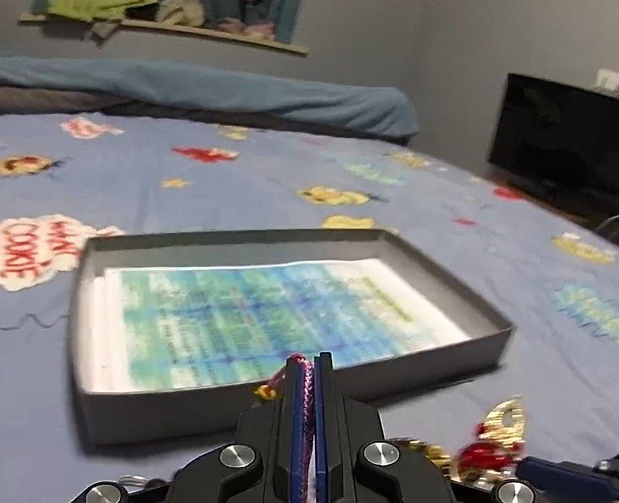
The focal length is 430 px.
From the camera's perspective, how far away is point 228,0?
256.1 cm

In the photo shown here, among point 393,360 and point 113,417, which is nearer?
point 113,417

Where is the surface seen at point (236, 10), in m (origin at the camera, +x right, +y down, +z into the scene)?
(-0.498, -1.649, 2.609)

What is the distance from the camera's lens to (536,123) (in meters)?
1.579

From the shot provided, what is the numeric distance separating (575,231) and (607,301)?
390 millimetres

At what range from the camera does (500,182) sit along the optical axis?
188.8 centimetres

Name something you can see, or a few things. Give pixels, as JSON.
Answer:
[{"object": "pink braided cord", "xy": [309, 398]}]

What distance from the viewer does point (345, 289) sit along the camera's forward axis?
38.6 centimetres

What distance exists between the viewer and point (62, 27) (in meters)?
1.715

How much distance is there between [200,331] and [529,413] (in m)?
0.238

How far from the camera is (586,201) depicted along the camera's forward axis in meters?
1.398

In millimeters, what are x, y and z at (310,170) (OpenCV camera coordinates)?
(1, -154, 817)

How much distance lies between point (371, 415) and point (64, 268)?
31.5cm

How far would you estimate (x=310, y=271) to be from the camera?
402mm

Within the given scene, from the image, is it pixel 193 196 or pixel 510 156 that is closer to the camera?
pixel 193 196

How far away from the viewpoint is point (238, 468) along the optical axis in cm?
7.4

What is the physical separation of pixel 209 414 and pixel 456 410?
6.14 inches

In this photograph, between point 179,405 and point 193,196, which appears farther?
point 193,196
